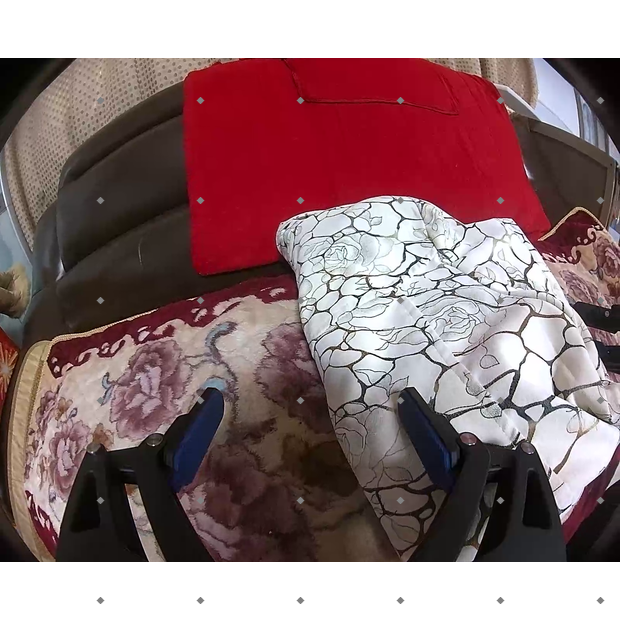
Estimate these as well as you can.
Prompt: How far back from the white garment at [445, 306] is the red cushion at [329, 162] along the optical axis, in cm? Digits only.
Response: 19.0

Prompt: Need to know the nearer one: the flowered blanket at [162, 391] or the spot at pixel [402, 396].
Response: spot at pixel [402, 396]

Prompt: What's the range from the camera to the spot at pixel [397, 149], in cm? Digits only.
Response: 32.6

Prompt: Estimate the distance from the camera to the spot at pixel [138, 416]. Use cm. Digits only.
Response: 19.0

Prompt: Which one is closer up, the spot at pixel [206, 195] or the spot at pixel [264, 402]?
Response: spot at pixel [264, 402]

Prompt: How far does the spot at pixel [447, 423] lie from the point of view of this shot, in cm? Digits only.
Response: 7.6

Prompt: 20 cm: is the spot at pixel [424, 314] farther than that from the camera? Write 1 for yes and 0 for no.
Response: 0

